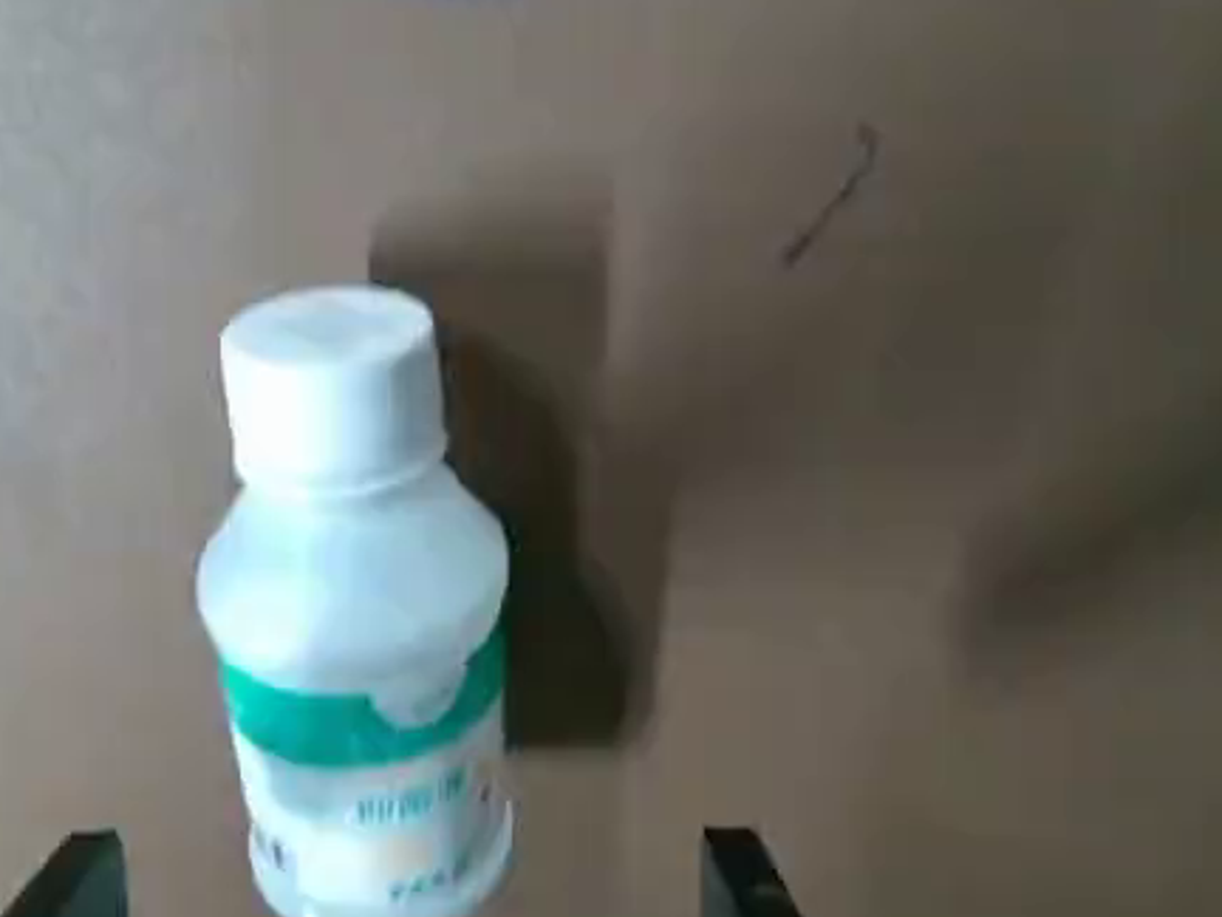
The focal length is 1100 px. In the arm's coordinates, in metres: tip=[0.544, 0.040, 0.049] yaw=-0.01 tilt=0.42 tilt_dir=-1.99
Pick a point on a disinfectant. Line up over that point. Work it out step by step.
Disinfectant: pixel (360, 635)
Spot straight below the gripper: (432, 812)
Offset right in the image: about -0.009 m
Offset up in the image: about 0.032 m
Image right, in the arm's axes = (cos(yaw), sin(yaw)) = (cos(-0.01), sin(-0.01)) = (1.000, -0.010)
Image up, in the arm's axes = (-sin(yaw), cos(yaw)) = (0.010, 1.000)
Move = offset right * image right + offset up * image up = -0.009 * (1.000, -0.010) + 0.032 * (0.010, 1.000) = (-0.009, 0.032) m
Target = tip + move = (0.544, 0.040) + (-0.009, 0.032) = (0.535, 0.072) m
Length of the move = sqrt((-0.009)^2 + 0.032^2) = 0.033 m
Lined up to begin with (within 0.02 m)? 0.033 >= 0.02, so no
